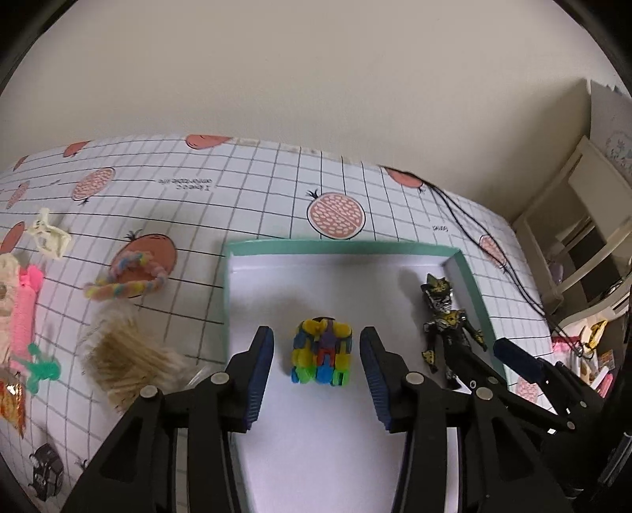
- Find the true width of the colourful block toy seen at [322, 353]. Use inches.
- approx. 1.4 in
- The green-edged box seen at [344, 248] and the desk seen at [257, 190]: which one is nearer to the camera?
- the green-edged box
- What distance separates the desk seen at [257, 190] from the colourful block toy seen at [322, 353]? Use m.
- approx. 0.188 m
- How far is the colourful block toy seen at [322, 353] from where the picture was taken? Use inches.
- approx. 5.3 in
